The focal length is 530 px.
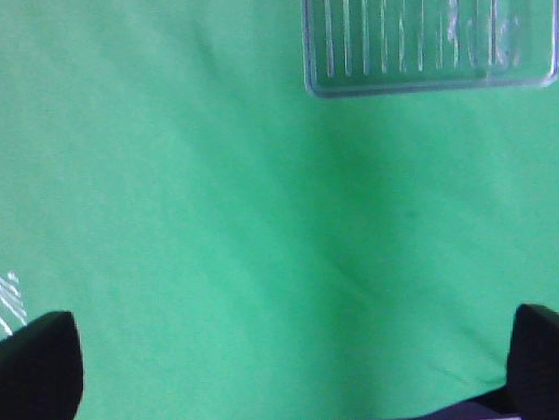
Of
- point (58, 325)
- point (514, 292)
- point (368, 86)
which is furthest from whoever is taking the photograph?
point (514, 292)

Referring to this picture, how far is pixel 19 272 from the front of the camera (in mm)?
344

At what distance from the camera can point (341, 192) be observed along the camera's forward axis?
33.6 centimetres

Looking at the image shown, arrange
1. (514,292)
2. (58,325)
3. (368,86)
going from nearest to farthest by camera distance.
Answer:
(58,325), (368,86), (514,292)

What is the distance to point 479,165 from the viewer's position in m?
0.333

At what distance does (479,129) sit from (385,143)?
59mm

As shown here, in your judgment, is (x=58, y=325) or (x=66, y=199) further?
(x=66, y=199)

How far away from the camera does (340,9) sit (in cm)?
31.5

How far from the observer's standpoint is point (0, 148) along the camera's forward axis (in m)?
0.330

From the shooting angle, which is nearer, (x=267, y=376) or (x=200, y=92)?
(x=200, y=92)

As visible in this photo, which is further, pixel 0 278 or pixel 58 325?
pixel 0 278

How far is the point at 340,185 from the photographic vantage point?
33.5 centimetres

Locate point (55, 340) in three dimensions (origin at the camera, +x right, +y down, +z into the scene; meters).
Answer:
(-0.045, 0.026, 0.109)

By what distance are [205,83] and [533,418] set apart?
0.263 metres

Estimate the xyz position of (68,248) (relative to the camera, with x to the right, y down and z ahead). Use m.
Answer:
(-0.132, 0.024, 0.341)

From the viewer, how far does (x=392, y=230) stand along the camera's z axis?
0.340 meters

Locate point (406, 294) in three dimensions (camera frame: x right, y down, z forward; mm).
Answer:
(83, 55, 347)

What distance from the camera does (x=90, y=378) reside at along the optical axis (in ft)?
1.169

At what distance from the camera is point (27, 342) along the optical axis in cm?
10.2

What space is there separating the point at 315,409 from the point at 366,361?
4.8 cm

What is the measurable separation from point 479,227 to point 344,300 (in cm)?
9.9

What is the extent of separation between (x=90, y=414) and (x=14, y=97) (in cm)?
20.8

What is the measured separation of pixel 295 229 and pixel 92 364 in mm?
159
